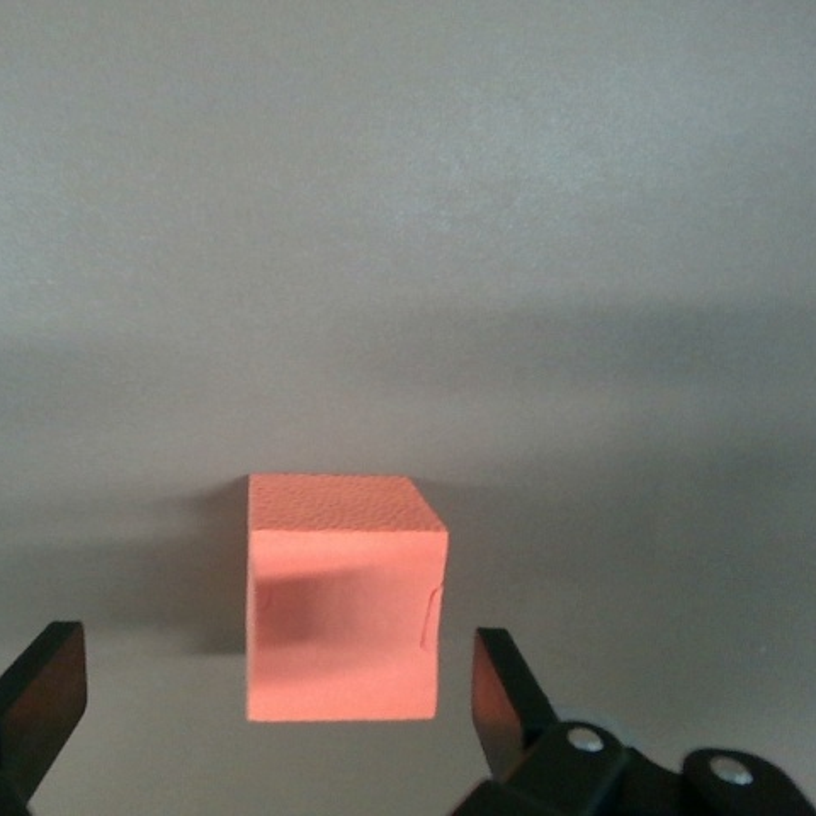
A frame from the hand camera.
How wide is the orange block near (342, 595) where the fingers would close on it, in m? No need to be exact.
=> 0.06m
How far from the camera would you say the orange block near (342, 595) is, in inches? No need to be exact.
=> 7in
